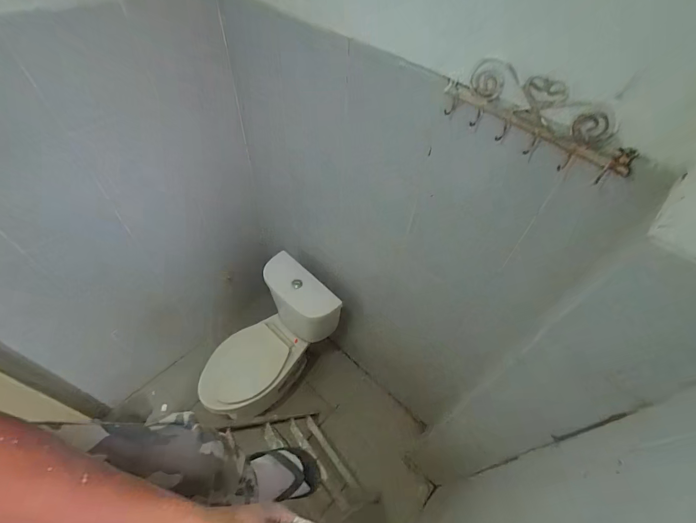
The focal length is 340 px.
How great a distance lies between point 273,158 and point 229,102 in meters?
0.242

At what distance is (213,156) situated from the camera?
1.246 meters

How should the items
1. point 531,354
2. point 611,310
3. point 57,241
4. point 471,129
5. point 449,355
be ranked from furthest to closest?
point 449,355 → point 531,354 → point 57,241 → point 471,129 → point 611,310

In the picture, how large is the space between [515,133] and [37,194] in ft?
4.218

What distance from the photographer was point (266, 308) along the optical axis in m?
2.145

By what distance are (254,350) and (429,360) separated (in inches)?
36.26

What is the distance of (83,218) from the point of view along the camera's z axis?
3.485 ft

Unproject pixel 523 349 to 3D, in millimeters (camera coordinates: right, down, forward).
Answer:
(768, 382, 1478)

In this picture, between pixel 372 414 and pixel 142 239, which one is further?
pixel 372 414

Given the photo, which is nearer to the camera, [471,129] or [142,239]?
[471,129]

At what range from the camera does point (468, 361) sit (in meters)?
1.649

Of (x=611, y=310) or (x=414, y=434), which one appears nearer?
(x=611, y=310)

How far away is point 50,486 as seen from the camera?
0.961 feet

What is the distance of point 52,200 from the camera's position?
1.012 meters

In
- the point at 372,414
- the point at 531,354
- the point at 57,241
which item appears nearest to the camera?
the point at 57,241

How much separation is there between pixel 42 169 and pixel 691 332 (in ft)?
4.892

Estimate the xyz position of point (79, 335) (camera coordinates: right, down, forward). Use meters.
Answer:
(-1.034, 0.286, 1.306)

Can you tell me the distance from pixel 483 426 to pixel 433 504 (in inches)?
17.57

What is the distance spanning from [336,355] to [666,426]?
1702 millimetres

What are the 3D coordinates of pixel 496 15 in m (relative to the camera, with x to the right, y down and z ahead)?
(0.246, -0.408, 0.561)

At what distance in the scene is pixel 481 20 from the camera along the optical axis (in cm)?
57.3

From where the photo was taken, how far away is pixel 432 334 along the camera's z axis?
1769 mm

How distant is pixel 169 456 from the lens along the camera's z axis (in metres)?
0.392
